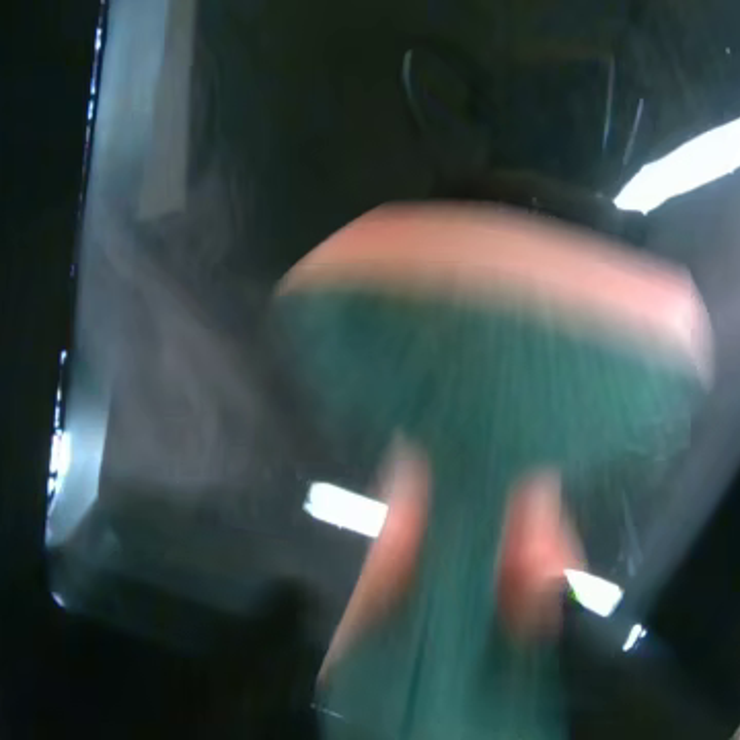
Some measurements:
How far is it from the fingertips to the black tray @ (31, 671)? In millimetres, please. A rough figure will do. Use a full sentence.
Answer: The black tray @ (31, 671) is located 162 mm from the end effector's fingertips.
